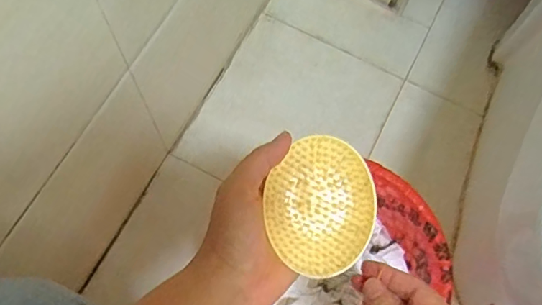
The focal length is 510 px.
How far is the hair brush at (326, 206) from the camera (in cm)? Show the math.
Opposite edges: (319, 134), (319, 279)
True span parallel to the image plane ~ 10.2 cm
Span in pixels = 279 - 134 = 145 px
Distance = focal length * true span / span in pixels = 510 * 10.2 / 145 = 35.9 cm
